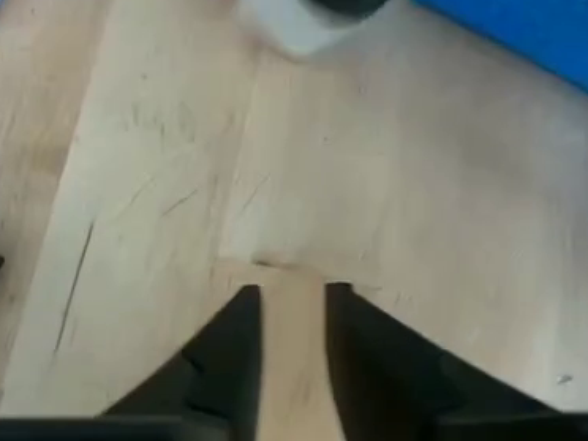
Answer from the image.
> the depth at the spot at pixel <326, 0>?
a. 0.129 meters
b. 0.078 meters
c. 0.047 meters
a
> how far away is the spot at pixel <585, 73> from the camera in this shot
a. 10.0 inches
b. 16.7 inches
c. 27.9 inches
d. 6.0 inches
d
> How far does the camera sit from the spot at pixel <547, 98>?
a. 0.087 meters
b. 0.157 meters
b
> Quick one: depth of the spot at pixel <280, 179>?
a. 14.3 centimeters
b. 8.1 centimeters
a
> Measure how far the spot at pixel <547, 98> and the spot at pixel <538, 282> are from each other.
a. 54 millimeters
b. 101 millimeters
a
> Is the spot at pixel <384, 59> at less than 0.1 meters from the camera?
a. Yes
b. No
b
